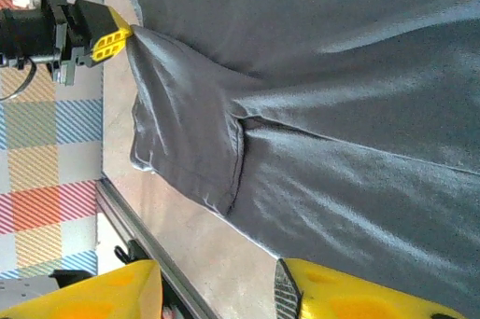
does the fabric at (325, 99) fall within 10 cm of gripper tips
No.
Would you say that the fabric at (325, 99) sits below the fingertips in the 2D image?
No.
